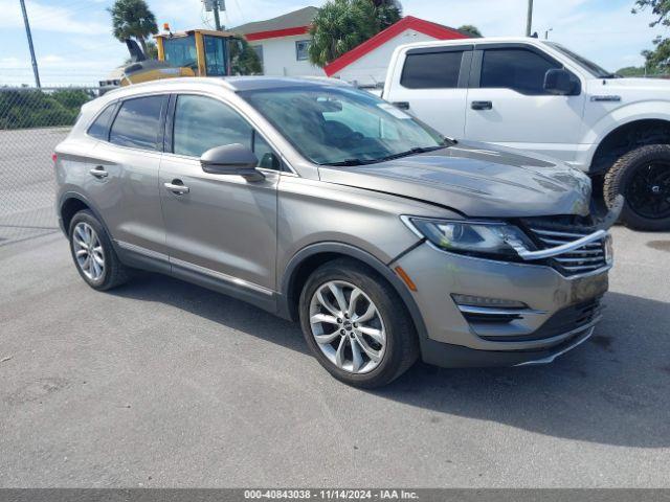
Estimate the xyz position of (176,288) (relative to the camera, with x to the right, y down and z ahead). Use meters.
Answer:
(-1.45, 0.34, 5.21)

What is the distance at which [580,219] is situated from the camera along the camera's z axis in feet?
10.5

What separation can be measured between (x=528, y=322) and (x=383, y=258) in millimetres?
787

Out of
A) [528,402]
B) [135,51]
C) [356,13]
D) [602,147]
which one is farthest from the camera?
[356,13]

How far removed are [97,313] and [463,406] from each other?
10.2 feet

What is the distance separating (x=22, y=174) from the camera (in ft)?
40.9

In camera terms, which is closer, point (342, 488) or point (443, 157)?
point (342, 488)

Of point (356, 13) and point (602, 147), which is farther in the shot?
point (356, 13)

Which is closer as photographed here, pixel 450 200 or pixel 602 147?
pixel 450 200

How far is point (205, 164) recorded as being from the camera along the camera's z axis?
11.1 feet

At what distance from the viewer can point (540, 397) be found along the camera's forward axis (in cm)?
316

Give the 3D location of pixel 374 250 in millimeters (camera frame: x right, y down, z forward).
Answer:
(206, -3, 2988)

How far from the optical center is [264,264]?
3.61 meters

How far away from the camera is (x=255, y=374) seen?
11.7ft

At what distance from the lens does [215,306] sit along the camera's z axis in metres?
4.71

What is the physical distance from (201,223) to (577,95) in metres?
4.47

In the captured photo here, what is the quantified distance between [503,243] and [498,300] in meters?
0.28

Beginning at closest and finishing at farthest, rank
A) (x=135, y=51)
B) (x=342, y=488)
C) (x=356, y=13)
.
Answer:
(x=342, y=488) → (x=135, y=51) → (x=356, y=13)

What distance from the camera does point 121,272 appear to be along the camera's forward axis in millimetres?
5016

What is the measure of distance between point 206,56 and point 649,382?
16.2 m

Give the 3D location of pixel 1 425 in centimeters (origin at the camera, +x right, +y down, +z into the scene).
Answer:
(-186, 97, 318)

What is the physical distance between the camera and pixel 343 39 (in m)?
25.4

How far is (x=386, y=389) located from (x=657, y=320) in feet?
6.98
